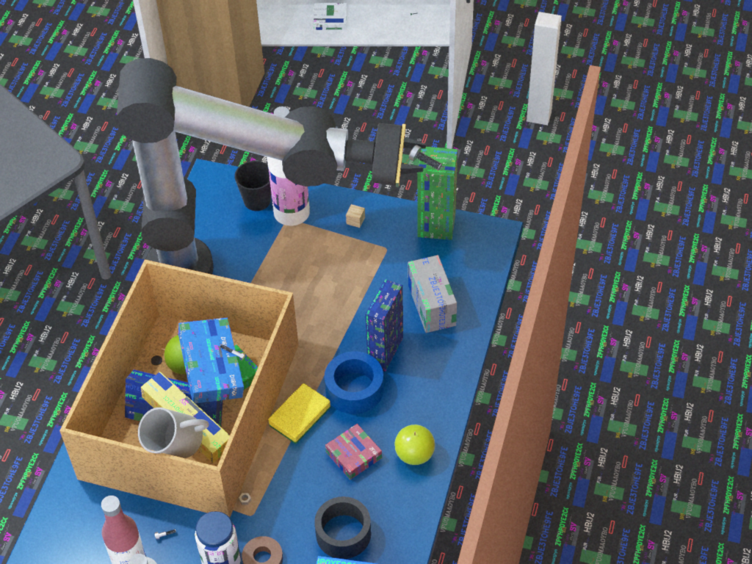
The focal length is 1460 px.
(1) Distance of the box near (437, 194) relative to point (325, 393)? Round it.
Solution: 46 cm
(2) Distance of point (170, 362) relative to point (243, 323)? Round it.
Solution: 17 cm
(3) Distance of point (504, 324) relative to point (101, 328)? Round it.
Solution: 107 cm
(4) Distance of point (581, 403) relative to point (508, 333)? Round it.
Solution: 28 cm
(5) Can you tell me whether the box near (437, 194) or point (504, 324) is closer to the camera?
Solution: The box near (437, 194)
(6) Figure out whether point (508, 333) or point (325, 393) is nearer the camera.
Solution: Point (325, 393)
